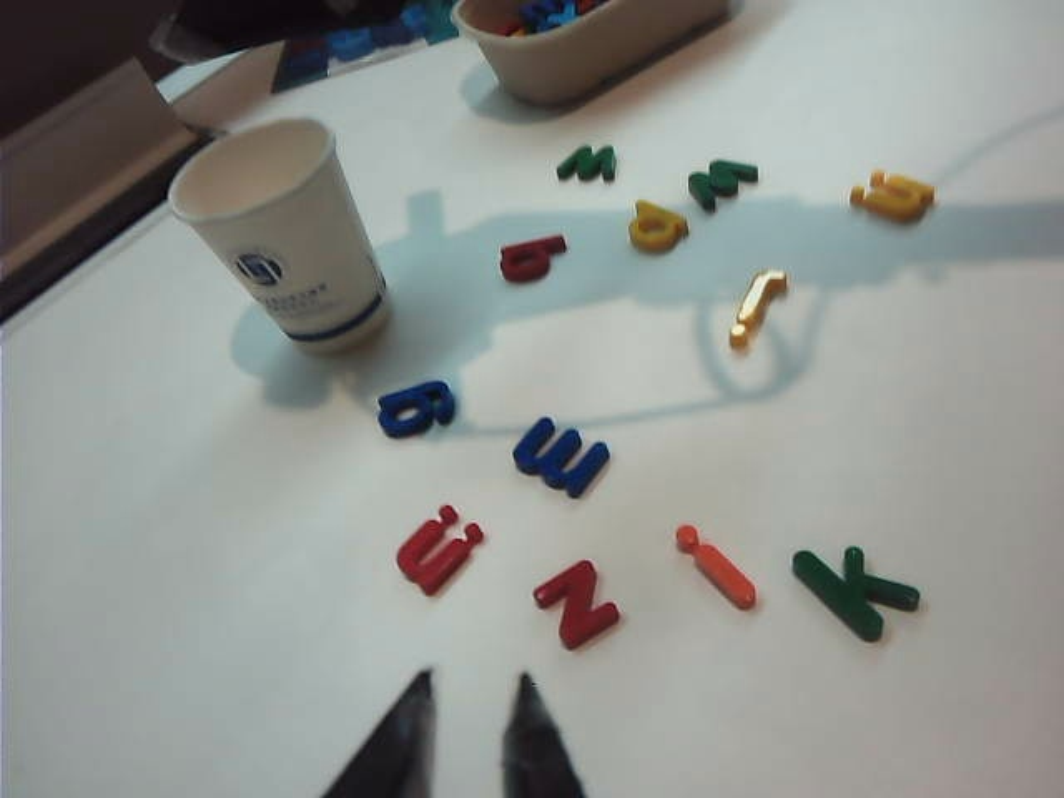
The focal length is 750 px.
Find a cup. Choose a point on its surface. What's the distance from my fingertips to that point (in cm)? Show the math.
Where the fingertips would meet: at (472, 703), depth ≈ 9.5 cm
Cup: at (285, 233), depth ≈ 30.0 cm
Ahead = object depth - fingertip depth = 30.0 - 9.5 = 20.5 cm
Right of the fingertips ≈ -9.4 cm
Down from the fingertips ≈ -10.4 cm
Straight-line distance = sqrt(ahead^2 + right^2 + down^2) = sqrt(20.5^2 + (-9.4)^2 + (-10.4)^2) = 24.8 cm
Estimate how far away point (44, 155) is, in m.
0.519
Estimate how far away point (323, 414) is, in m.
0.332
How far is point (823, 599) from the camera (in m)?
0.223
